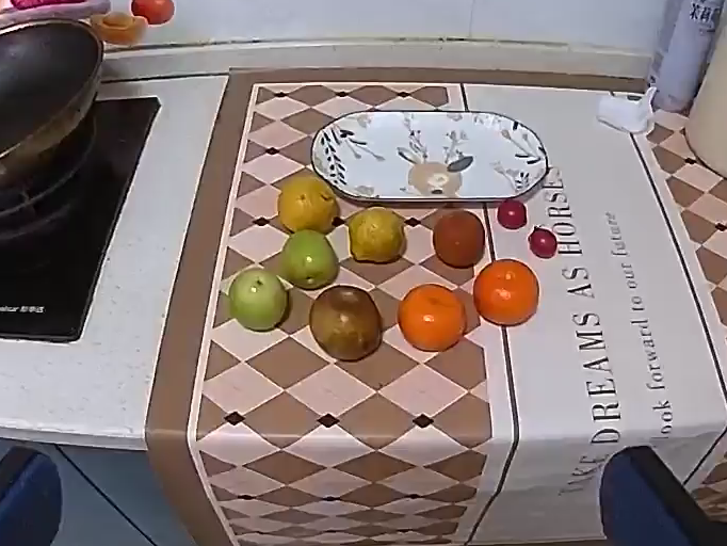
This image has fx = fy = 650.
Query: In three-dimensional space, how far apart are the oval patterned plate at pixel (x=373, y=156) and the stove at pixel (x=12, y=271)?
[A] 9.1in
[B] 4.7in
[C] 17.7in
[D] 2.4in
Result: C
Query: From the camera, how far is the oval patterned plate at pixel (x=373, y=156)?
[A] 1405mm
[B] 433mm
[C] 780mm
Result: C
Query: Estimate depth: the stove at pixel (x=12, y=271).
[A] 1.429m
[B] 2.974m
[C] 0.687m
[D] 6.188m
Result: C
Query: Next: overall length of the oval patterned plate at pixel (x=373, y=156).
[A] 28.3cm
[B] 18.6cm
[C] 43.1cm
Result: A
